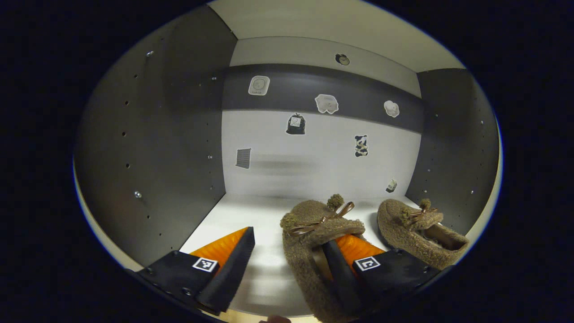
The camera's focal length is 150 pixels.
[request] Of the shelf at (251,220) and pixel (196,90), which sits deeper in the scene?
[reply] the shelf at (251,220)
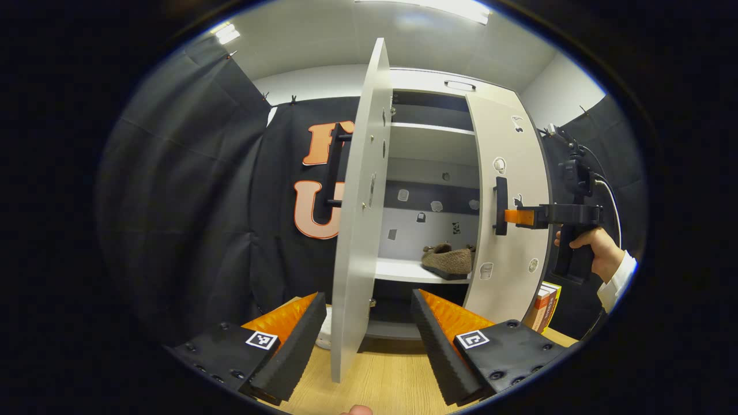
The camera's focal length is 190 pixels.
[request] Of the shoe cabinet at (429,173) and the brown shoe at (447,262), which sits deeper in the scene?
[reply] the shoe cabinet
